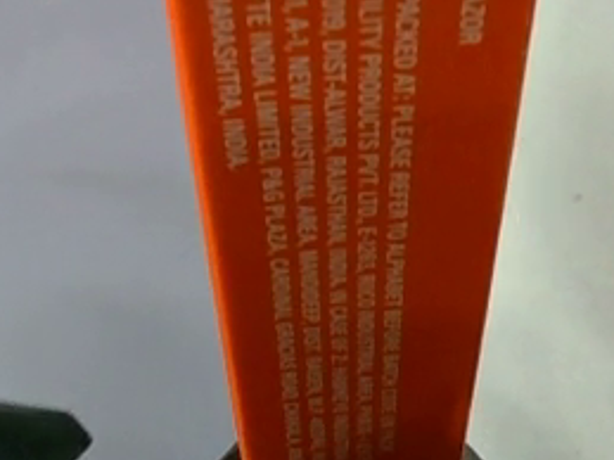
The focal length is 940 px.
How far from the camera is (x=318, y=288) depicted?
0.289 ft

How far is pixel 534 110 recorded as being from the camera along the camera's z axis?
341 millimetres

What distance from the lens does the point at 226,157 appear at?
0.078 metres

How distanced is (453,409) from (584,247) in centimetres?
22.3

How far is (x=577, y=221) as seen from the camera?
0.314 metres

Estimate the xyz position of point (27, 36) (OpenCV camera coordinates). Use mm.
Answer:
(-163, -112, 569)

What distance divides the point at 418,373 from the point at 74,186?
53.0 centimetres

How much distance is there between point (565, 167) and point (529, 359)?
0.074 meters

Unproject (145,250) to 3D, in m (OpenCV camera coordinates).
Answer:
(-0.106, 0.014, 0.627)

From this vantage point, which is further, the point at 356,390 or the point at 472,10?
the point at 356,390

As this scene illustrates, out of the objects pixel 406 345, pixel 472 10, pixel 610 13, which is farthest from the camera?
pixel 610 13

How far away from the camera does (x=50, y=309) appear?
0.620 meters

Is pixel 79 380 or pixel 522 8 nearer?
pixel 522 8

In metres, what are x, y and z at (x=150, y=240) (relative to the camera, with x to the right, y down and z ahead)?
(-0.102, 0.008, 0.625)

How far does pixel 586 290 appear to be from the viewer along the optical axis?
30.7cm

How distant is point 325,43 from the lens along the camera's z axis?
0.235ft

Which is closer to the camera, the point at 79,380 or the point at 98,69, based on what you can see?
the point at 98,69

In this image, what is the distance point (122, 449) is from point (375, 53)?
24.85 inches

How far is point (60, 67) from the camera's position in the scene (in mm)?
579

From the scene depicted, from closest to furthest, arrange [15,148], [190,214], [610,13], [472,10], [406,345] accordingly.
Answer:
[472,10] < [406,345] < [610,13] < [15,148] < [190,214]

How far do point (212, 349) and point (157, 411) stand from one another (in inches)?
2.34

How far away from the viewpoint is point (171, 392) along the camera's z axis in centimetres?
66.2

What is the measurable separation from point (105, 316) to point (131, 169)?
102 mm
